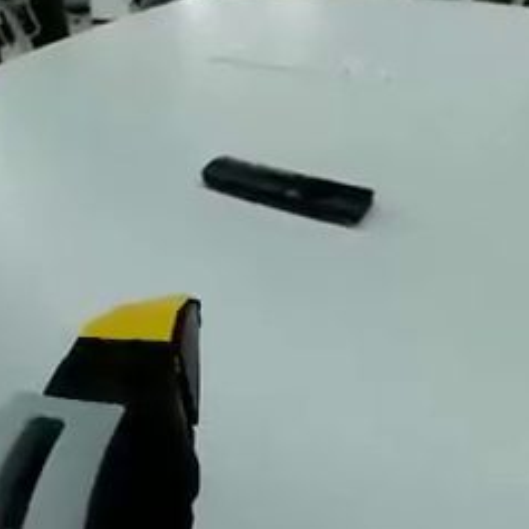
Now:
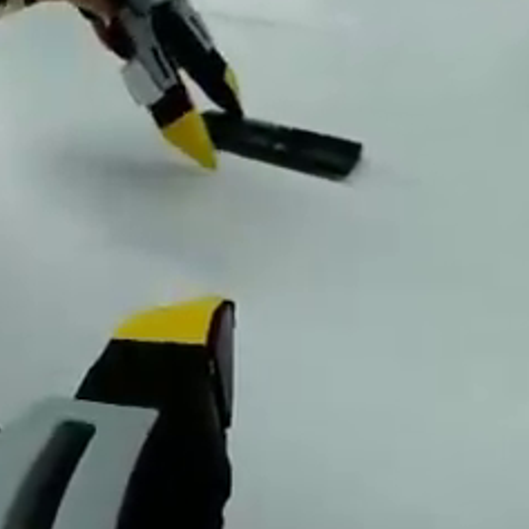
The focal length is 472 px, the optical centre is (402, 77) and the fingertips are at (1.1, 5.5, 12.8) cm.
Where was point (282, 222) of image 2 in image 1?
[296, 264]
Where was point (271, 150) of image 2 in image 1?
[283, 197]
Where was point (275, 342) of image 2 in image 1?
[290, 377]
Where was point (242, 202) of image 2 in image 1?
[255, 244]
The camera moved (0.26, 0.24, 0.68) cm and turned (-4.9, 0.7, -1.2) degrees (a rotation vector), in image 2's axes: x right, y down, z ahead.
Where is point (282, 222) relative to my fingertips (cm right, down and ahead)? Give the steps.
Match in image 1: (296, 264)
Lens distortion: too large to triangulate
Depth by eye ≈ 29.1 cm
Right of the camera ≈ -7.8 cm
Down from the camera ≈ 9.5 cm
From the fingertips = (right, down, depth) - fingertips = (-7.8, 9.5, 29.1) - (1.1, 5.5, 12.8) = (-8.9, 4.0, 16.3) cm
Between the fingers? no
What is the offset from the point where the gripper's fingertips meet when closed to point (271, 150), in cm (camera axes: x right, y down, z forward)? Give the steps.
Match in image 1: (283, 197)
Lens distortion: small
Corrected for the turn = (283, 197) rotated by (4.9, -0.7, 1.2) degrees = (277, 153)
Shift in x = 277 - 271 = 6 px, too small to triangulate
Depth by eye ≈ 34.8 cm
Right of the camera ≈ -10.0 cm
Down from the camera ≈ 5.6 cm
From the fingertips = (right, down, depth) - fingertips = (-10.0, 5.6, 34.8) - (1.1, 5.5, 12.8) = (-11.1, 0.1, 22.0) cm
Between the fingers? no
